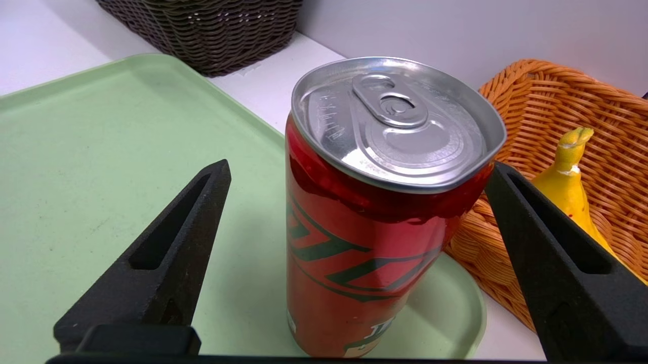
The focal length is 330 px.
**Question:** Estimate, in the real 3D scene, the distance from the spot at [404, 279] to the spot at [544, 63].
(1) 25 centimetres
(2) 51 centimetres
**Answer:** (1)

**Question:** Please report the distance between the lens and the spot at [172, 286].
(1) 12 centimetres
(2) 7 centimetres
**Answer:** (2)

**Question:** Estimate the camera's range to the spot at [261, 317].
(1) 37 centimetres
(2) 19 centimetres
**Answer:** (2)

**Question:** distance from camera to the spot at [547, 319]?
(1) 13 centimetres
(2) 8 centimetres
**Answer:** (2)

**Question:** Between the spot at [331, 277] and the spot at [172, 286], what's the distance?
(1) 5 centimetres
(2) 19 centimetres
(3) 9 centimetres
**Answer:** (1)

